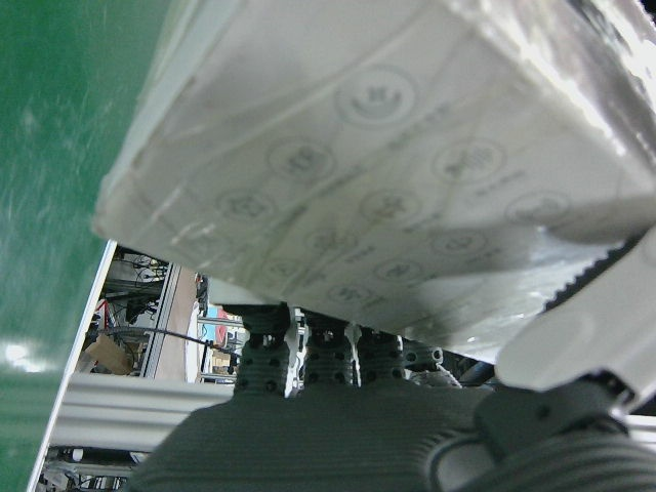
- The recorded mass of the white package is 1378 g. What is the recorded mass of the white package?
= The recorded mass of the white package is 1378 g.
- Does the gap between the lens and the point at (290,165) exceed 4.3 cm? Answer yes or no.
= yes
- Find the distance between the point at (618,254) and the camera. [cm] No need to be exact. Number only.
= 9
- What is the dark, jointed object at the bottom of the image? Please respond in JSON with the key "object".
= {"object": "robotic hand"}
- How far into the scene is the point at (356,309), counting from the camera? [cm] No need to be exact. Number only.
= 11
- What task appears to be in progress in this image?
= A robotic hand appears to be grasping or handling a white package.
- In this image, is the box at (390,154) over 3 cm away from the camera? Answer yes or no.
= yes
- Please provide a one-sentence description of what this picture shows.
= A dark, jointed robotic hand is seen close up against a white package printed with faint circular icons, beside a glossy green surface and with a cluttered work area in the background.
